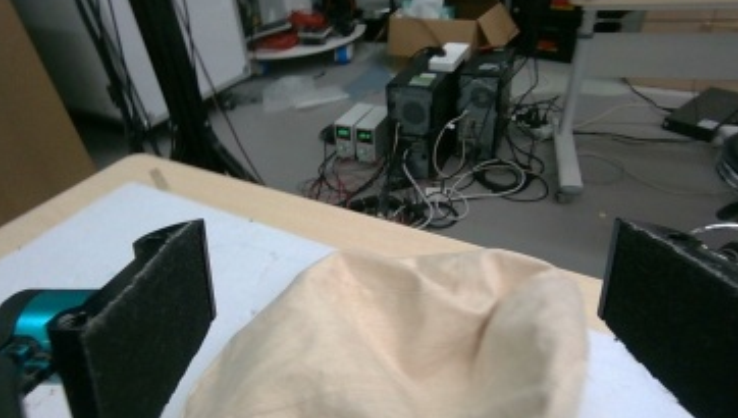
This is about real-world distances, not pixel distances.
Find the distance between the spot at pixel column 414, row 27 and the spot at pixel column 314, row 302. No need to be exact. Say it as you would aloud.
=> eight feet
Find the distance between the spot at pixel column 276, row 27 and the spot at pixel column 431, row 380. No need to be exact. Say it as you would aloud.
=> nine feet
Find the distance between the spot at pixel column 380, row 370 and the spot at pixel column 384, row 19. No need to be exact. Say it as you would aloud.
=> ten feet
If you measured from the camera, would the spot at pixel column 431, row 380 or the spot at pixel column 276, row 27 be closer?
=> the spot at pixel column 431, row 380
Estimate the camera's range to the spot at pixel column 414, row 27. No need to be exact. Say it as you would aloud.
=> eight feet
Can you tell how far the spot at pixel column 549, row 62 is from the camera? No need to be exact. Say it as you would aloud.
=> eight feet
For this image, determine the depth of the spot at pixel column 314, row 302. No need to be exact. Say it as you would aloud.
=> one foot
